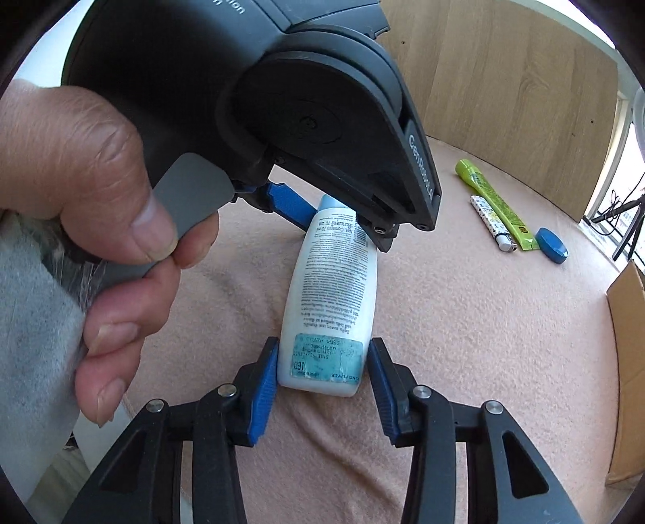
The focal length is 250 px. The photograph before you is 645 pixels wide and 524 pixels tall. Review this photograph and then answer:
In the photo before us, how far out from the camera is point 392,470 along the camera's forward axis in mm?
86

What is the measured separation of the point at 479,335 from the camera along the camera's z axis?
0.435ft

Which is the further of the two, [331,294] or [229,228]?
[229,228]

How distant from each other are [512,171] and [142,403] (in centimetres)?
57.7

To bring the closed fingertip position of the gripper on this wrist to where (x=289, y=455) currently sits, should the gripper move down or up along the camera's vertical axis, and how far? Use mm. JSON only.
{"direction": "down", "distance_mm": 43}

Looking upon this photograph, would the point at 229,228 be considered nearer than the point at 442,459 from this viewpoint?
No

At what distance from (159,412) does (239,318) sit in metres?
0.08

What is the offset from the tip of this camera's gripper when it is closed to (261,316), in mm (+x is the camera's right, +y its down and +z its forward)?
(-36, -16, 9)

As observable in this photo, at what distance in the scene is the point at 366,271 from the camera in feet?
0.43

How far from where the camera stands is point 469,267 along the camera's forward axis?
0.17 meters

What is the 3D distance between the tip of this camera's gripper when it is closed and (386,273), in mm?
67

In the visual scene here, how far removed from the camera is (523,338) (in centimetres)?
13.0

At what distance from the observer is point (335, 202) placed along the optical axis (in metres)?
0.16

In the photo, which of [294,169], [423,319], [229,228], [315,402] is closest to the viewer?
[294,169]

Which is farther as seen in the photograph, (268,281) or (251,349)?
(268,281)

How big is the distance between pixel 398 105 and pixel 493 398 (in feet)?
0.48

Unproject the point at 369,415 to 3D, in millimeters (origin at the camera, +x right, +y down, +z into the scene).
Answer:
(22, 65, 105)

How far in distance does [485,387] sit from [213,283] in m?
0.18

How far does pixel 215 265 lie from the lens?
0.16 metres

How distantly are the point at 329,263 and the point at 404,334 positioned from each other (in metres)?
0.06

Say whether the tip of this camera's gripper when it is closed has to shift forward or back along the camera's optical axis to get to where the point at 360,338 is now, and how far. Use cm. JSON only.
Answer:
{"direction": "back", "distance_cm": 1.8}

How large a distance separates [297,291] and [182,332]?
0.246 ft

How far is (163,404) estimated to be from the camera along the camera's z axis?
0.07 meters

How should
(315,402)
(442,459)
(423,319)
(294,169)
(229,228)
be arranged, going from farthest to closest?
(229,228)
(423,319)
(315,402)
(294,169)
(442,459)

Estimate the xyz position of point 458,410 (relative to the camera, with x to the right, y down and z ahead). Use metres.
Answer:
(0.046, 0.045, 0.068)

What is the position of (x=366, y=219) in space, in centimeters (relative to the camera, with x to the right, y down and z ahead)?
(2.1, -3.0, 12.0)

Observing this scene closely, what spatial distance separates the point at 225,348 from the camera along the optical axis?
4.89 inches
